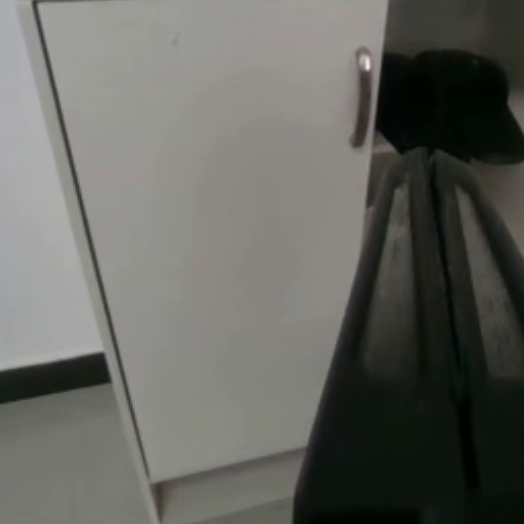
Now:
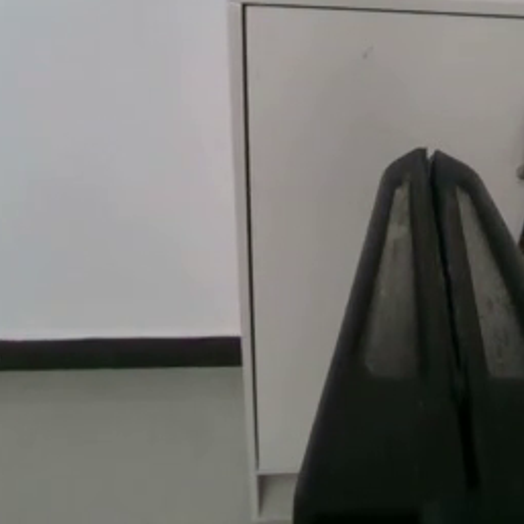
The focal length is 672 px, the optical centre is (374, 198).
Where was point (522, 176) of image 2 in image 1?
[355, 143]
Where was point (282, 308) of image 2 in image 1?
[139, 311]
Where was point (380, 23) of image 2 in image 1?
[184, 7]
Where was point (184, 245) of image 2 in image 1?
[37, 266]
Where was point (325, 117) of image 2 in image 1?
[145, 109]
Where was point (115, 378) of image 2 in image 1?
out of view
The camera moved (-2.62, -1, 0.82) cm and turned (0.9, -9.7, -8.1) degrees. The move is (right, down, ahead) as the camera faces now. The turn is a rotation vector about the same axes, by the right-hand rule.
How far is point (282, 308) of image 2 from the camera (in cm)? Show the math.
In image 1: (139, 311)
Lens distortion: small
Without the rotation = (139, 311) rotated by (-0.9, 9.7, 8.1) degrees = (246, 292)
Shift in x = 246 − 282 = -36 px
Pixels from centre = 246 − 374 = -128 px
Depth = (focal length × move right − pixels from centre × move ahead) ÷ shift = (672 × (-2.62) − (-128) × 0.82) ÷ (-36) = (-1760.64 − (-104.96)) ÷ (-36) = -1655.68 ÷ (-36) = 46.0 cm
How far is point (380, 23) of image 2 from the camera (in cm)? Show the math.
In image 1: (184, 7)
Lens distortion: small
Without the rotation = (184, 7) rotated by (-0.9, 9.7, 8.1) degrees = (329, 8)
Shift in x = 329 − 380 = -51 px
Pixels from centre = 329 − 374 = -45 px
Depth = (focal length × move right − pixels from centre × move ahead) ÷ shift = (672 × (-2.62) − (-45) × 0.82) ÷ (-51) = (-1760.64 − (-36.9)) ÷ (-51) = -1723.74 ÷ (-51) = 33.8 cm
